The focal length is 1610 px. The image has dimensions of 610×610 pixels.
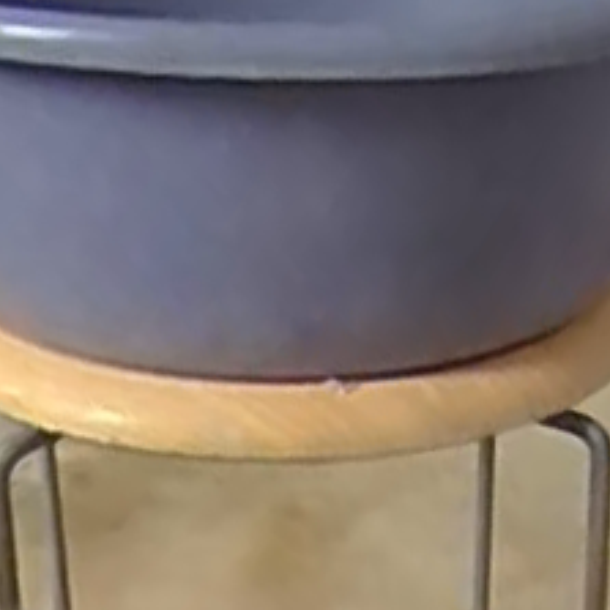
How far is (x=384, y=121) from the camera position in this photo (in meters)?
0.473

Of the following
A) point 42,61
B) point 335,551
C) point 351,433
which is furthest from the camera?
point 335,551

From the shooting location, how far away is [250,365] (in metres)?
0.538

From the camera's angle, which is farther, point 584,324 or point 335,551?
point 335,551

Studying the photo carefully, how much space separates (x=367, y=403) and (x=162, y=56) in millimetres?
138

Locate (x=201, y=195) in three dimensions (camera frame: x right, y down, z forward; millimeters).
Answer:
(-31, -33, 501)

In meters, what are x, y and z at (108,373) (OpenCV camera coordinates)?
(-0.066, 0.023, 0.552)

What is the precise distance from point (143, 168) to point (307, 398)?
0.311 feet

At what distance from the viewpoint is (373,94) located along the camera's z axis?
462 mm

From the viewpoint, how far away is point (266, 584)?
4.121 feet

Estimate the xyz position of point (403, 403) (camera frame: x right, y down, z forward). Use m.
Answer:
(0.033, 0.033, 0.545)

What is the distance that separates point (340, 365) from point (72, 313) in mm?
90

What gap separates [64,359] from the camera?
0.552 meters

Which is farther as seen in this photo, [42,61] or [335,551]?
[335,551]

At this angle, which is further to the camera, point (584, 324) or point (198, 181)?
point (584, 324)

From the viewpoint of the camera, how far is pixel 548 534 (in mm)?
1176

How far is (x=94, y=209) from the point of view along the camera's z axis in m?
0.519

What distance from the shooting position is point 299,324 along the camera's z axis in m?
0.519

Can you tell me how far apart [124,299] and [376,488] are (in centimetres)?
82.0

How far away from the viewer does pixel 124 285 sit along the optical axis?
1.742ft

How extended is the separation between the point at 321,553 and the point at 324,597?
0.051 meters

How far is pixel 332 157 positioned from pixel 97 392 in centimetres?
12.7

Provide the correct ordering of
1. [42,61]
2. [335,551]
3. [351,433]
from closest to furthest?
[42,61], [351,433], [335,551]
